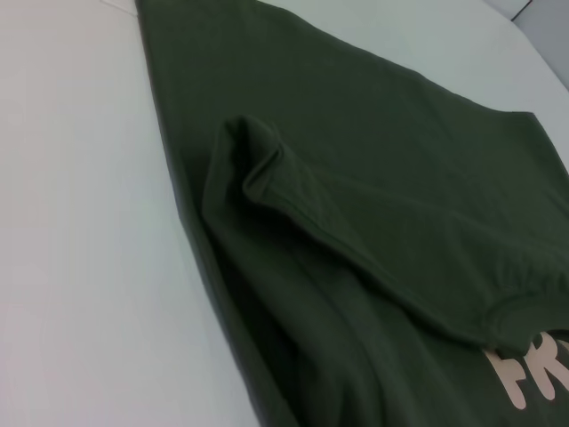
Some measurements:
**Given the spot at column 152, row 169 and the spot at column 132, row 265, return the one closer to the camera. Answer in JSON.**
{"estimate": "spot at column 132, row 265"}

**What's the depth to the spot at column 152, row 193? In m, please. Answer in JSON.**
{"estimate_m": 0.243}

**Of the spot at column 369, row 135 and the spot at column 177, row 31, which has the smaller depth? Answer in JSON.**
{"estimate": "spot at column 177, row 31"}

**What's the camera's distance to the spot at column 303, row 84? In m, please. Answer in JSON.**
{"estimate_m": 0.376}

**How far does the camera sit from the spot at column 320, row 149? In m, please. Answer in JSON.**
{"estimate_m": 0.339}

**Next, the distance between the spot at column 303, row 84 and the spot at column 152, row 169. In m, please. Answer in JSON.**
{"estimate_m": 0.162}

